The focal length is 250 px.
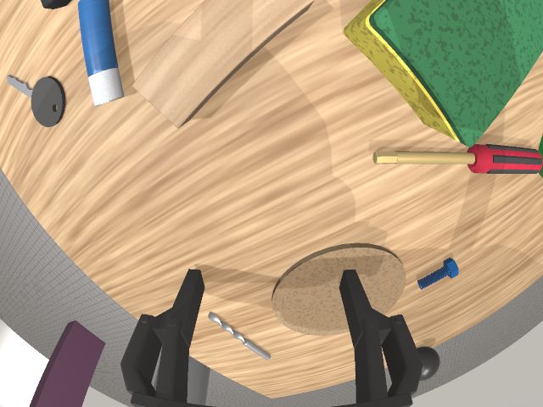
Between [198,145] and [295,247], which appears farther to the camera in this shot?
[295,247]

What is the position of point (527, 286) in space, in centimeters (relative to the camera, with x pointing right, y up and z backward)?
(31.5, -10.2, -18.7)

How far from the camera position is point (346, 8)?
0.079m

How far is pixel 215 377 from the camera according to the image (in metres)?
1.782

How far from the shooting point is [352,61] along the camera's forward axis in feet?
0.297

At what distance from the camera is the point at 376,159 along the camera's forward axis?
10.2cm

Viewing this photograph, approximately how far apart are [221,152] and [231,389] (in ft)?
8.481

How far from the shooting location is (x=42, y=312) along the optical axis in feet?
4.795

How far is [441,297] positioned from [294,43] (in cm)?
21.3

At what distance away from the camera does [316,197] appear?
0.402 ft

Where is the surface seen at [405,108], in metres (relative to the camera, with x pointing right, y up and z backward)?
(0.062, 0.044, -0.100)

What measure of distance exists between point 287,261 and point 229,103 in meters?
0.091

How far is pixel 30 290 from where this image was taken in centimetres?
130.8

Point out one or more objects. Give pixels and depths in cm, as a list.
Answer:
- screwdriver (474, 158): 9.9 cm
- coaster (319, 284): 14.8 cm
- sponge (452, 56): 5.7 cm
- bolt (439, 273): 14.4 cm
- key (43, 98): 8.7 cm
- block (211, 52): 7.4 cm

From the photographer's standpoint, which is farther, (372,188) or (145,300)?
(145,300)

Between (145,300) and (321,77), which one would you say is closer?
(321,77)

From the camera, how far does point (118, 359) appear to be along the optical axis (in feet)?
5.699

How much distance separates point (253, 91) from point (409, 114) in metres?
0.072
